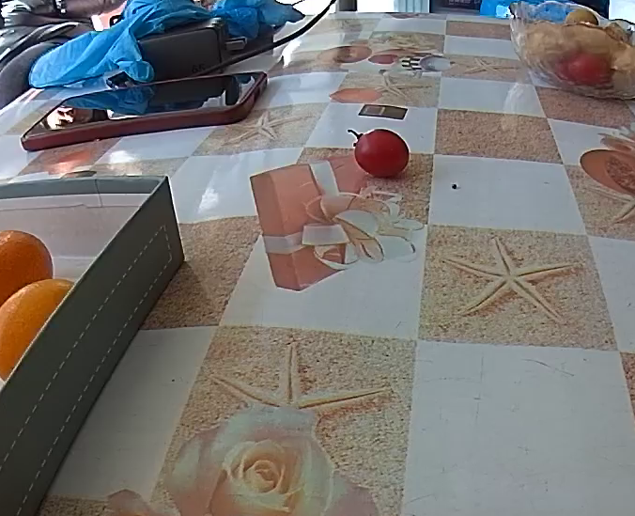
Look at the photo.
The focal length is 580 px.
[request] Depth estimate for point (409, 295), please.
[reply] Around 7.4 in.
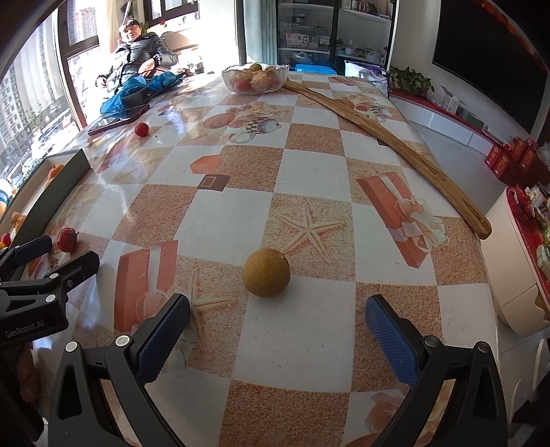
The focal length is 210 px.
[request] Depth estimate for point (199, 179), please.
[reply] Around 6.9 in.
